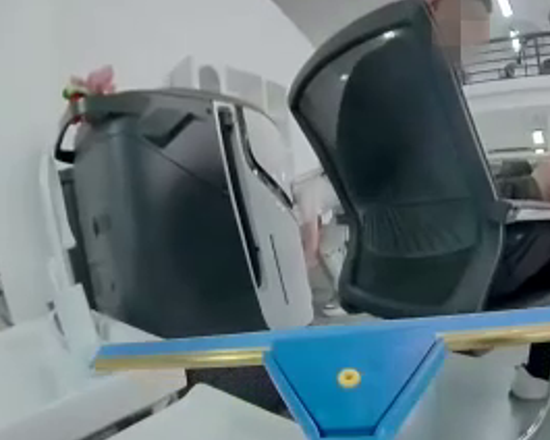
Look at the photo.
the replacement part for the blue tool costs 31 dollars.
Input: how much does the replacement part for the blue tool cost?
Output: it costs 31 dollars.
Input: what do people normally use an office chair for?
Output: sitting at a desk
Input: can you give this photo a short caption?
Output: a tilted view of a bright white room with a dark office chair, a bulky dark grey object and a blue tool in front.
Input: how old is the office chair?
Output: can't tell from the photo
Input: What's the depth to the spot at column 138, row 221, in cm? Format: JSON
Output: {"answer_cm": 83.9}
